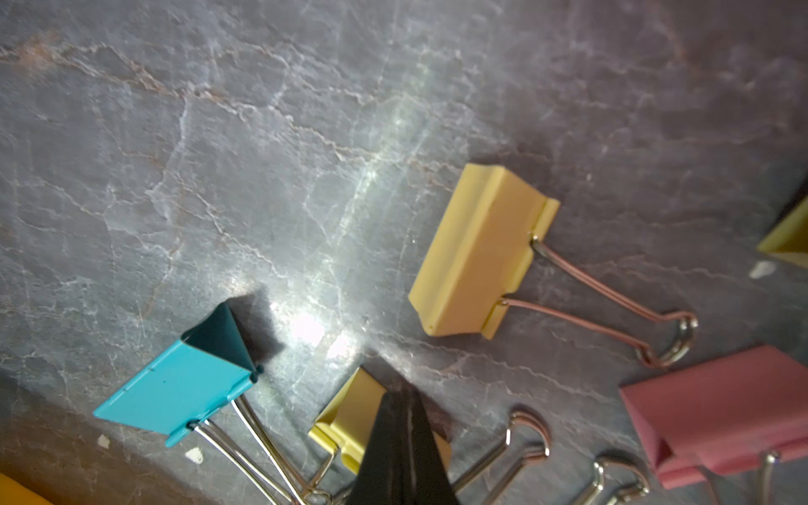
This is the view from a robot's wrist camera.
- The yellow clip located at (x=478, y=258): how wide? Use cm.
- The yellow clip located at (x=478, y=258) measures 3.3 cm across.
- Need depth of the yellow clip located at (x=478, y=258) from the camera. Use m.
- From the viewpoint of this photo, the yellow clip located at (x=478, y=258) is 0.087 m away.
